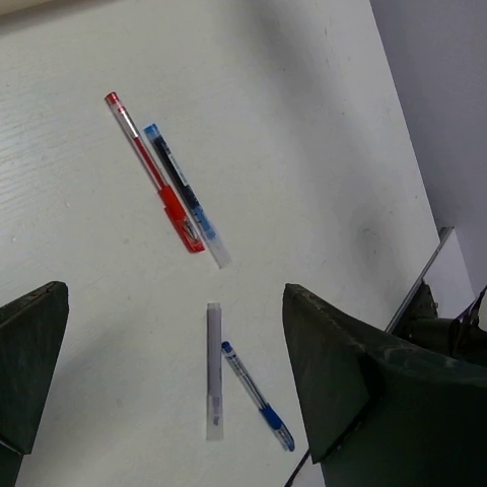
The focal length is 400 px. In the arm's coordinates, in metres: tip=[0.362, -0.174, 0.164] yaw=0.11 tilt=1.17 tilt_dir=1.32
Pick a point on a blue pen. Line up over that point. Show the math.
Blue pen: pixel (274, 421)
Spot straight below the gripper: (35, 298)
Gap right in the image ≈ 0.241 m
Gap up in the image ≈ -0.118 m
Image right, in the arm's axes = (cos(yaw), sin(yaw)) = (cos(0.11), sin(0.11)) = (0.994, 0.110)
Image up, in the arm's axes = (-sin(yaw), cos(yaw)) = (-0.110, 0.994)
Move = gap right * image right + gap up * image up = 0.241 * (0.994, 0.110) + (-0.118) * (-0.110, 0.994) = (0.253, -0.091) m
Goal = tip + move = (0.362, -0.174) + (0.253, -0.091) = (0.615, -0.265) m
Length of the move = sqrt(0.253^2 + (-0.091)^2) = 0.269 m
Already lined up (within 0.02 m)? 0.269 >= 0.02, so no
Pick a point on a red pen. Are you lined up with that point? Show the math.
Red pen: pixel (176, 212)
Spot straight below the gripper: (35, 298)
Gap right in the image ≈ 0.110 m
Gap up in the image ≈ 0.073 m
Image right, in the arm's axes = (cos(yaw), sin(yaw)) = (cos(0.11), sin(0.11)) = (0.994, 0.110)
Image up, in the arm's axes = (-sin(yaw), cos(yaw)) = (-0.110, 0.994)
Move = gap right * image right + gap up * image up = 0.110 * (0.994, 0.110) + 0.073 * (-0.110, 0.994) = (0.101, 0.085) m
Goal = tip + move = (0.362, -0.174) + (0.101, 0.085) = (0.463, -0.089) m
Length of the move = sqrt(0.101^2 + 0.085^2) = 0.132 m
Lined up (within 0.02 m)? 0.132 >= 0.02, so no
